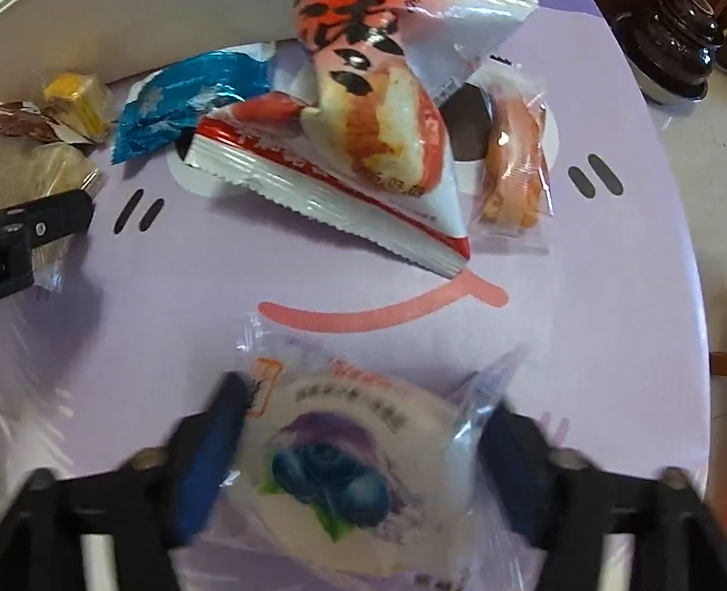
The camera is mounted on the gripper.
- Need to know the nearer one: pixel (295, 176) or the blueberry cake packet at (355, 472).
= blueberry cake packet at (355, 472)
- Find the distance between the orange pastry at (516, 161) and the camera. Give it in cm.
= 12.1
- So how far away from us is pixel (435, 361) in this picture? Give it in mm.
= 128
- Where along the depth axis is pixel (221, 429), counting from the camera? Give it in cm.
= 8.8
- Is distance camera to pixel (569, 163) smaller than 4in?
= nope
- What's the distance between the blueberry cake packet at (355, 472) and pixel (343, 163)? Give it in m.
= 0.074
